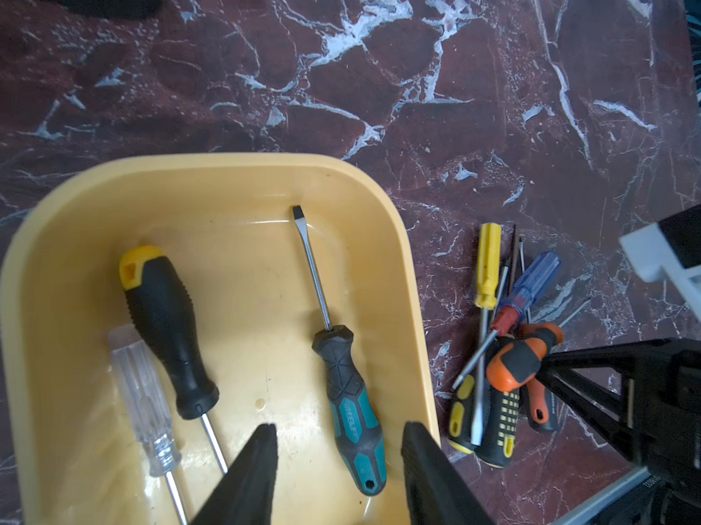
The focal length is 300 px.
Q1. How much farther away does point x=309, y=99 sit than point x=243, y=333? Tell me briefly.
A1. It's 0.032m farther away.

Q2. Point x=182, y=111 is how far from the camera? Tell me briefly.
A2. Somewhere near 0.181m.

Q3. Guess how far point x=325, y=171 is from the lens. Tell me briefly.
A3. 0.149m from the camera.

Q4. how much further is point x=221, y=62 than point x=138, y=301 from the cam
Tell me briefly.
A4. My estimate is 0.047m.

